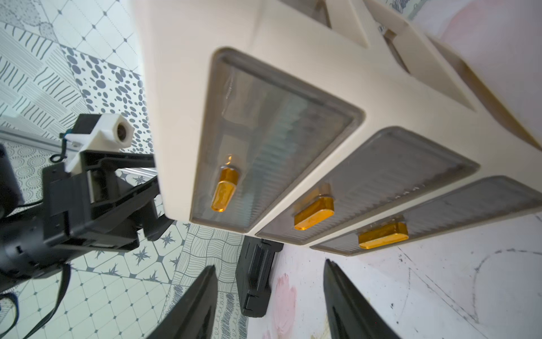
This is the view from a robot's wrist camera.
The side offset from the fingertips to the drawer at (486,204) works out to 0.143 m right.
Relative to the camera, the drawer at (486,204) sits at a depth of 0.125 m.
In the gripper's frame, the drawer at (486,204) sits relative to its pointing line, up or down, at 0.011 m up.
